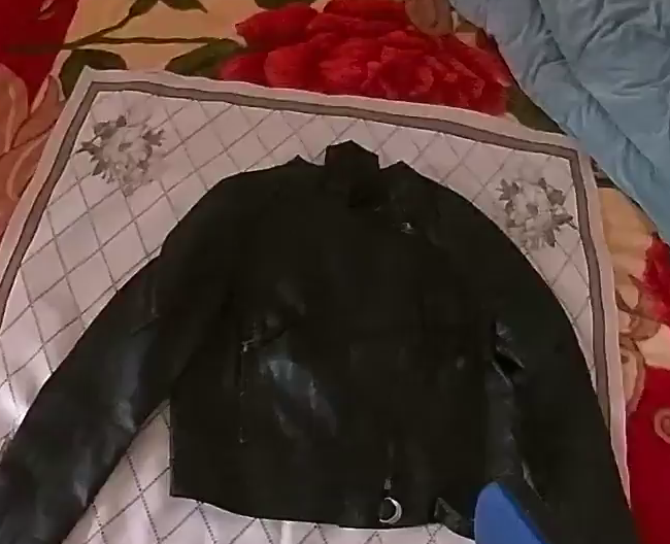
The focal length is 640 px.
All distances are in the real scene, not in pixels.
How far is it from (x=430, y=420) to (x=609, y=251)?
413 millimetres

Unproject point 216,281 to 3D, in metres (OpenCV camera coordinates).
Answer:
(-0.144, 0.011, 0.767)

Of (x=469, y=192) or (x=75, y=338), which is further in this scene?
(x=469, y=192)

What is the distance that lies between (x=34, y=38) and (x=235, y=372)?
2.373 ft

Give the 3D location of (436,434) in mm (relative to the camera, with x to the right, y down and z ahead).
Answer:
(119, 181, 701)

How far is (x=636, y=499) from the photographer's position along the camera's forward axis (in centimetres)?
71.6

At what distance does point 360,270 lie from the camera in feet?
2.65

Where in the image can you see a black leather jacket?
[311, 338]

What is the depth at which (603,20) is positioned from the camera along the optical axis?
3.063ft

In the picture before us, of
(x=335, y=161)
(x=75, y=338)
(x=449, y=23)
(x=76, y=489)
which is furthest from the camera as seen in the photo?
(x=449, y=23)

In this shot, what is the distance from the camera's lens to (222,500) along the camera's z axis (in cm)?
62.5

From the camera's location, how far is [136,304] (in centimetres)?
72.6

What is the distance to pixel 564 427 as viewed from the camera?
0.73 meters

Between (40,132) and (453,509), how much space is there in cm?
78.2

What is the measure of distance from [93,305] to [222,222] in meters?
0.20

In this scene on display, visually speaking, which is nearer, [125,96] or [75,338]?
[75,338]

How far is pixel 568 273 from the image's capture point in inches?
34.07

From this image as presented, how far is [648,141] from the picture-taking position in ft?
2.98
